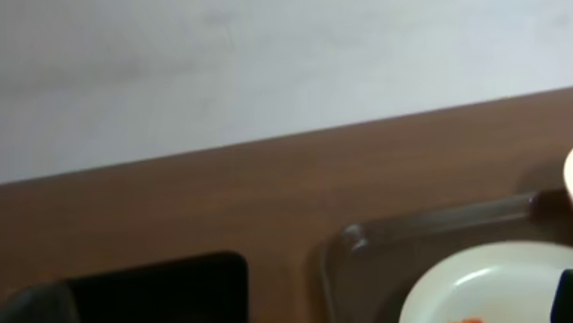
If the robot shifts sideways to the camera's right, does it go away from or toward the smeared plate at 481,298? -> toward
If every pixel's y were replaced by height minus y, which side would the brownish tray at 381,253 land on, right or left? -> right
Which side edge of the image, left or right, would the smeared plate at 481,298 reach first if pushed sideways along the shortest route out? -> right
